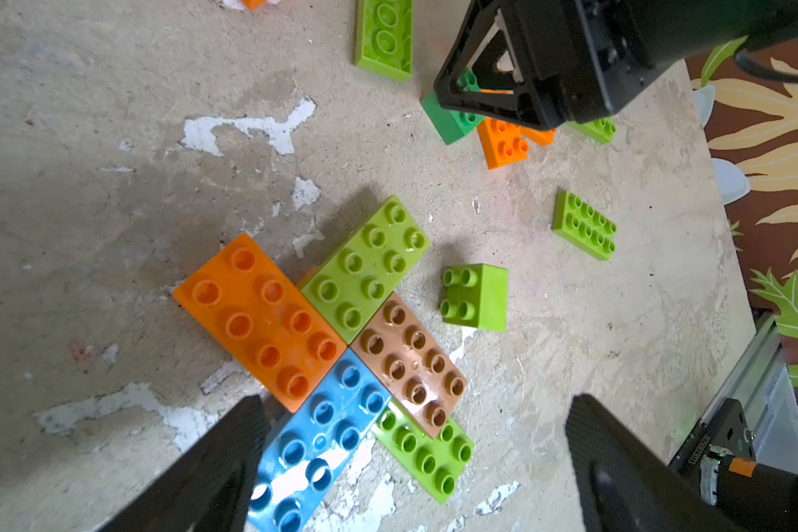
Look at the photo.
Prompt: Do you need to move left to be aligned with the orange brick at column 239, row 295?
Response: yes

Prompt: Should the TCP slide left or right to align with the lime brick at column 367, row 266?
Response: left

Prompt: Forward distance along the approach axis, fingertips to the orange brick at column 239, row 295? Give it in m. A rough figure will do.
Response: 0.05

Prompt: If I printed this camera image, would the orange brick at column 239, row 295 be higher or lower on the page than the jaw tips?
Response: higher

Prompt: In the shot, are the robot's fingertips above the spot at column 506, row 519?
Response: yes

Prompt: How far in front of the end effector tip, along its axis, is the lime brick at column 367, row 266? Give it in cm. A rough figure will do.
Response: 8

